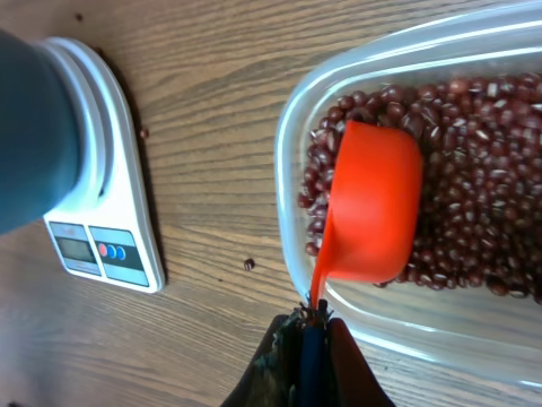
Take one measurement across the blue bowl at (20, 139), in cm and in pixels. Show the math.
True size ≈ 12.8 cm
Edge pixels: (20, 41), (20, 225)
Size in the image = 225 - 41 = 184 px
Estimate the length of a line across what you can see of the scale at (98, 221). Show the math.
True size ≈ 21.5 cm
Edge pixels: (63, 39), (110, 283)
Size in the image = sqrt((110 - 63)^2 + (283 - 39)^2) = 248 px
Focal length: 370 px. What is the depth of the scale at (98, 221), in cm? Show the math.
Distance = focal length * true size / size in the image = 370 * 21.5 / 248 = 32.1 cm
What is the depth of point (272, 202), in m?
0.25
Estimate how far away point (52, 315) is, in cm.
46.7
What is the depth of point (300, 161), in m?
0.15
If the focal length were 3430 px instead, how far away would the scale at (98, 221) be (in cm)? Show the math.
Distance = focal length * true size / size in the image = 3430 * 21.5 / 248 = 297.4 cm
